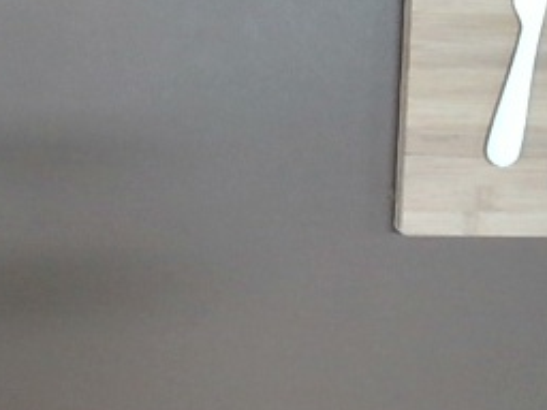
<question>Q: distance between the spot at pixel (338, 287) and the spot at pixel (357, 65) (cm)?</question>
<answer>It's about 15.2 centimeters.</answer>
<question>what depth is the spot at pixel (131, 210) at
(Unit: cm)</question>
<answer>Its depth is about 54.9 centimeters.</answer>
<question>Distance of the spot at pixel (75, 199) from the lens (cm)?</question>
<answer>It's roughly 54.3 centimeters from the lens.</answer>
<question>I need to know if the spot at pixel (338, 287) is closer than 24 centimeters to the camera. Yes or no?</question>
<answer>no</answer>
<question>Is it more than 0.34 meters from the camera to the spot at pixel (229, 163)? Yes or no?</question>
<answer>yes</answer>
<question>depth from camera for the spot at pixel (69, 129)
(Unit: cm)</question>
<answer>It's 53.4 centimeters away.</answer>
